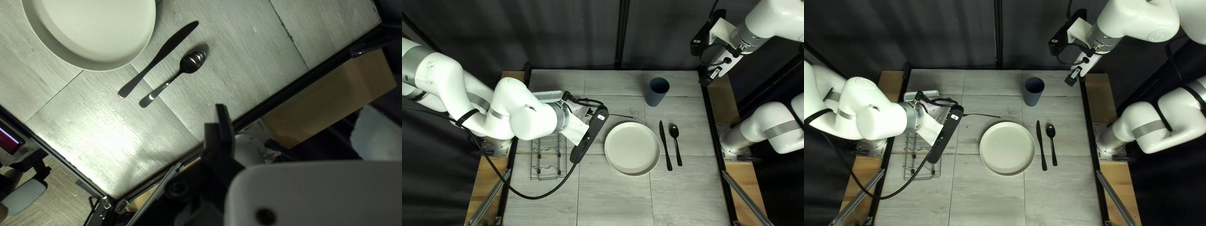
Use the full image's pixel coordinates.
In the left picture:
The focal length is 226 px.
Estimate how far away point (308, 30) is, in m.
0.476
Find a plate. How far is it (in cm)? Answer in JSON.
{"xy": [90, 28], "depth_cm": 46.4}
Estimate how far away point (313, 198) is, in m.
0.071
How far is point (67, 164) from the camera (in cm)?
60.1
